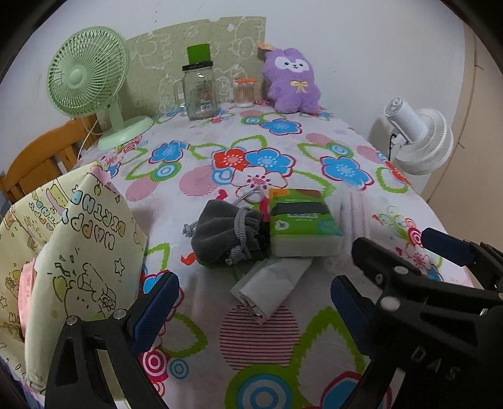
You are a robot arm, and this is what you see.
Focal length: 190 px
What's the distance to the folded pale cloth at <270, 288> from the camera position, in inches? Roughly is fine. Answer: 5
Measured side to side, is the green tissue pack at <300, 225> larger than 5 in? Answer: nope
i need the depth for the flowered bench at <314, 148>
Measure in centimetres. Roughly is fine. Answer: 29
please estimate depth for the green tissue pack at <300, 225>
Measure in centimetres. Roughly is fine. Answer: 14
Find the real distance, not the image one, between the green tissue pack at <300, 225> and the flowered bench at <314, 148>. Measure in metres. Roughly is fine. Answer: 0.21
